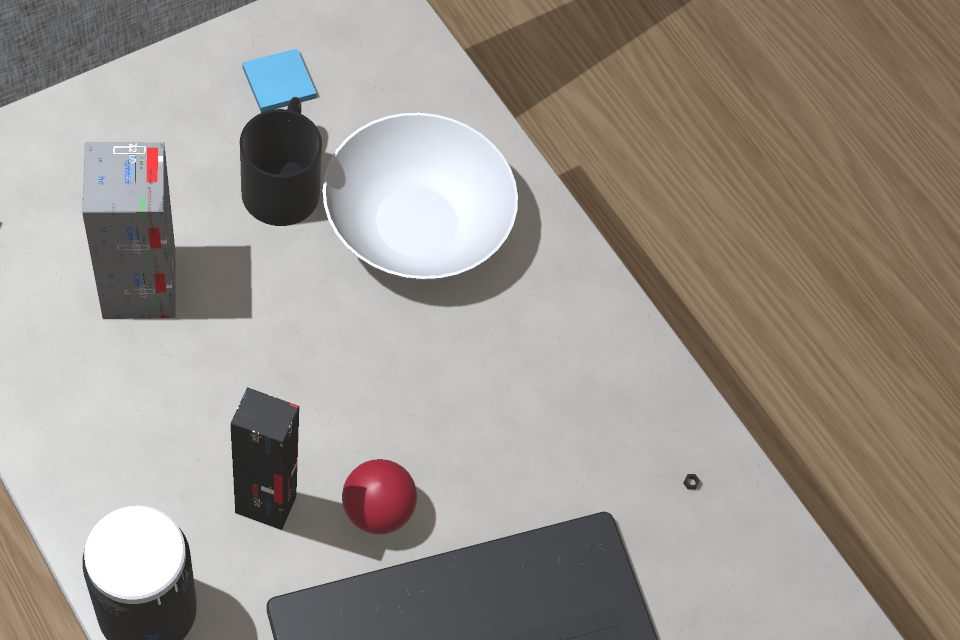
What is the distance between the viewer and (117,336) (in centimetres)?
155.4

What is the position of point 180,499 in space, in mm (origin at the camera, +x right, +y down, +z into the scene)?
(-268, 161, 1485)

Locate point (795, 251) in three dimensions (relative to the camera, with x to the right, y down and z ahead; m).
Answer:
(0.497, -0.108, 2.609)

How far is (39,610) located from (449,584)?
3.104 feet

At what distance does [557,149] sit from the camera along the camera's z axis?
8.694 ft

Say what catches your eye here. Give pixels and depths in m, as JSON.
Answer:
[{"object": "jar", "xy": [140, 576], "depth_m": 1.294}, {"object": "bowl", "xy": [420, 196], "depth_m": 1.658}]

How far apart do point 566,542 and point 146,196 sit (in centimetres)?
48.1

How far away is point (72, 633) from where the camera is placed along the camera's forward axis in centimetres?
220.0

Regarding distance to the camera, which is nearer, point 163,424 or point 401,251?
point 163,424

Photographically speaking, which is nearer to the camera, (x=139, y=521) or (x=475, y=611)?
(x=139, y=521)

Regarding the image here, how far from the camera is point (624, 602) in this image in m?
1.473

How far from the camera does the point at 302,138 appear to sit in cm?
161.6

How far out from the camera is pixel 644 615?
1.469 meters

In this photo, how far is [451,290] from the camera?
5.302 ft

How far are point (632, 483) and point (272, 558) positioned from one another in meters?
0.339

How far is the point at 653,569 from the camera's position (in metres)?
1.503

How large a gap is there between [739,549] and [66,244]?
0.700 metres

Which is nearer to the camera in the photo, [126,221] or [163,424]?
[126,221]
